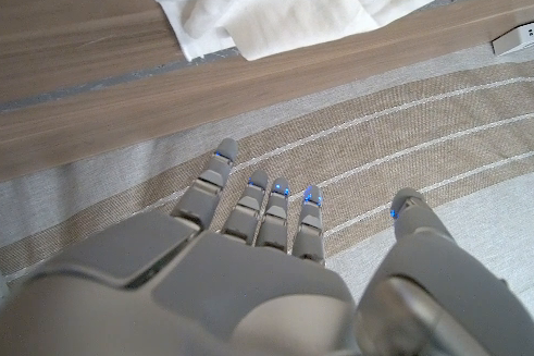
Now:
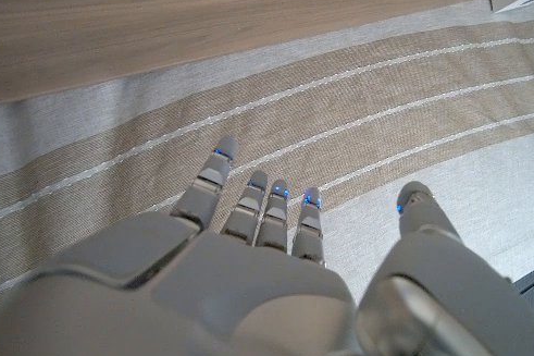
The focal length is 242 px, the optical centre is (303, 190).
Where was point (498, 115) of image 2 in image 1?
[508, 152]
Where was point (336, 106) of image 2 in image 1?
[345, 152]
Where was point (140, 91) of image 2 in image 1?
[168, 149]
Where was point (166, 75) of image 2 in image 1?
[191, 134]
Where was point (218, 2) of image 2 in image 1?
[237, 82]
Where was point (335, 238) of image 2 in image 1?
[348, 278]
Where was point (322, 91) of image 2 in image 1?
[332, 139]
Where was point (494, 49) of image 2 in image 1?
[499, 89]
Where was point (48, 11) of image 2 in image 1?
[101, 106]
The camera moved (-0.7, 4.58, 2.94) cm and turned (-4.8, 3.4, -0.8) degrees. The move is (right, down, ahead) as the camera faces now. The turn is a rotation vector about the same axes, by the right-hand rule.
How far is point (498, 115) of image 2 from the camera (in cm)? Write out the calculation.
Same point in image 1: (508, 152)
Lens distortion: small, but non-square pixels can throw off triangulation
Depth by eye ≈ 71.9 cm
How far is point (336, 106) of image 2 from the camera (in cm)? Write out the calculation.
Same point in image 1: (345, 152)
Lens distortion: small, but non-square pixels can throw off triangulation
Depth by eye ≈ 57.0 cm
